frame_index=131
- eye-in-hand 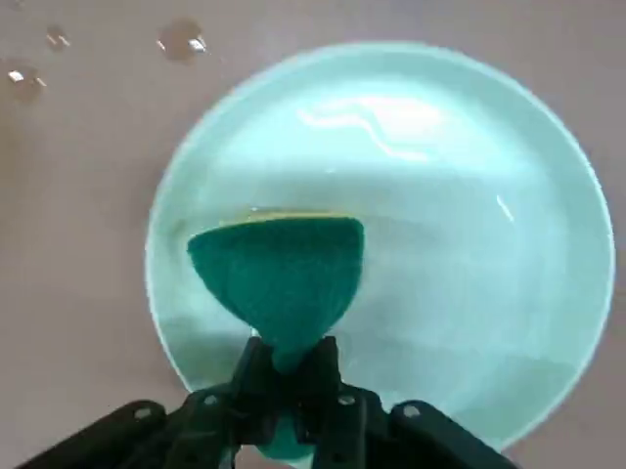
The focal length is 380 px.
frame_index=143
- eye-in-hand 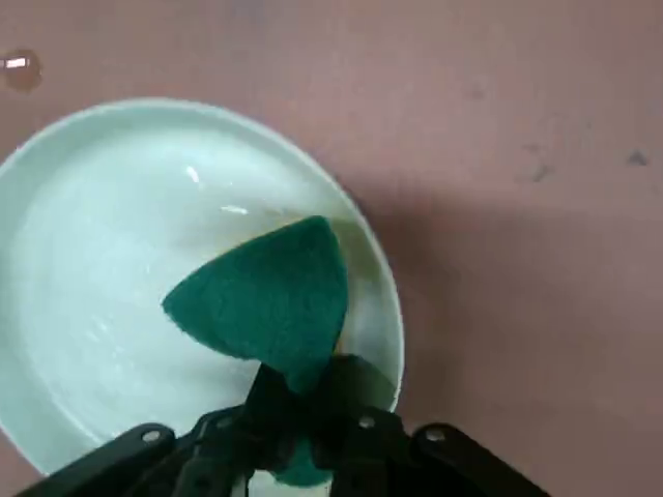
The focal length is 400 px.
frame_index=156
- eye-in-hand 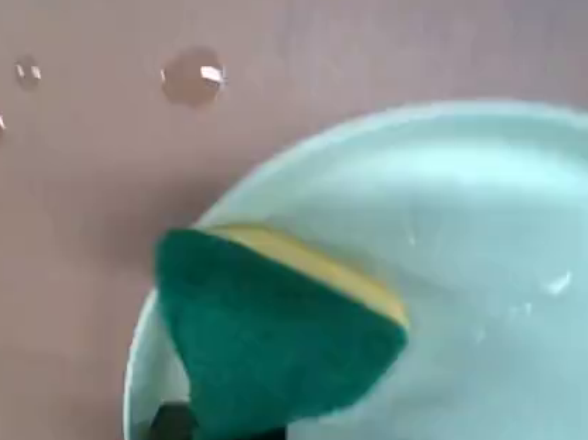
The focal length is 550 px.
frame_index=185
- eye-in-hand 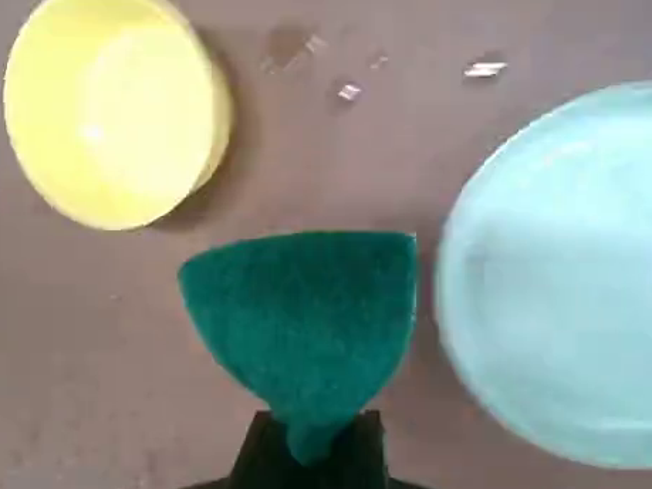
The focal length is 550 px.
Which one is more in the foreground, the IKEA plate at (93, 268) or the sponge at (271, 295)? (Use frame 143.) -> The sponge
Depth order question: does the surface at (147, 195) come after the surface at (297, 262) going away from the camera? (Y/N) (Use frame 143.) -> Y
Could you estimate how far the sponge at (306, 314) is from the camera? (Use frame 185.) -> 0.126 meters
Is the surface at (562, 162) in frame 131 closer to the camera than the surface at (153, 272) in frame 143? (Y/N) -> Y
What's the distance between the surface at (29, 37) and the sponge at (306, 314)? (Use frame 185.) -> 0.249 meters
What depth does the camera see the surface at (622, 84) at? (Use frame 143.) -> 0.136 meters
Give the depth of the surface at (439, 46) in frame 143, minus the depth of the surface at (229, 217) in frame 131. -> -0.024 meters
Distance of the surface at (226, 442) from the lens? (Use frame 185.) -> 0.346 meters
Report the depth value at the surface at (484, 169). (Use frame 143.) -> 0.147 meters
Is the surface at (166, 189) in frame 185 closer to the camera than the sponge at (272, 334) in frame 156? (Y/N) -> N
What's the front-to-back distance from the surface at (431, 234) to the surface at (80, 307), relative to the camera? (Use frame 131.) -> 0.025 meters
